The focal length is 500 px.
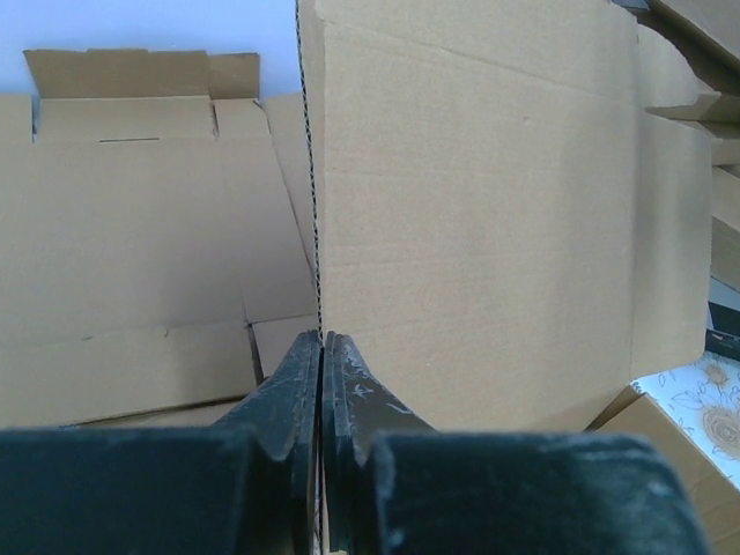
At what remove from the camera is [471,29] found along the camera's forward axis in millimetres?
211

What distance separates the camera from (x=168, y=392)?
12.71 inches

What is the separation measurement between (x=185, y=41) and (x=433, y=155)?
0.436 m

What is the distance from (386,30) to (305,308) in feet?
0.825

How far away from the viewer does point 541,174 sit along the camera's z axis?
255 mm

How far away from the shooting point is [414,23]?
0.628 feet

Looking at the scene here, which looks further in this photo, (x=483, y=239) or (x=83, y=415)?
(x=83, y=415)

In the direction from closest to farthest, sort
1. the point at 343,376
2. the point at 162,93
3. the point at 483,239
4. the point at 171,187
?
1. the point at 343,376
2. the point at 483,239
3. the point at 171,187
4. the point at 162,93

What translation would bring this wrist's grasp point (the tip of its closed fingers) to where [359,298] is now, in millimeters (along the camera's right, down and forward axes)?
(8, -12, 38)

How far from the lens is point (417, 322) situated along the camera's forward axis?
20.7 centimetres

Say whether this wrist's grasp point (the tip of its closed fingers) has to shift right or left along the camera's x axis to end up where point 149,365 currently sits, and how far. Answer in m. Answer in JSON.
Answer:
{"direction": "left", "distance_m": 0.140}

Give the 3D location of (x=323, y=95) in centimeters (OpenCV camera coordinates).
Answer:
(-1.6, -6.3, 17.1)

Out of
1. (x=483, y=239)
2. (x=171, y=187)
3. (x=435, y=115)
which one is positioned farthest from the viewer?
(x=171, y=187)

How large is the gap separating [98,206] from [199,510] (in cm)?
47.3

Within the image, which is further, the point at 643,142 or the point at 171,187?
the point at 171,187

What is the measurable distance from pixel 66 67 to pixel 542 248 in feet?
1.640

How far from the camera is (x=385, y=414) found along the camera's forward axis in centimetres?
8.4

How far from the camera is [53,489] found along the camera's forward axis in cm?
2.9

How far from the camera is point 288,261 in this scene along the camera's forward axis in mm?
429

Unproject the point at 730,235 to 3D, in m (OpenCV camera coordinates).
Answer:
(0.326, -0.038, 0.471)

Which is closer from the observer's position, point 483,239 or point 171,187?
point 483,239

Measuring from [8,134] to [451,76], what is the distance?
0.470 meters

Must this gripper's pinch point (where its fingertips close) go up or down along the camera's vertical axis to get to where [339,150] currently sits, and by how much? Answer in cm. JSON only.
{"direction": "up", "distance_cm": 6.5}

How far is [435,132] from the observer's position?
0.669 feet

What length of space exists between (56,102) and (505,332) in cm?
52.0

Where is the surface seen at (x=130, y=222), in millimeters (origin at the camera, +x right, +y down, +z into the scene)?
(-213, -49, 427)

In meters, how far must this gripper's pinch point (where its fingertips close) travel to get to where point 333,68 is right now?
0.096
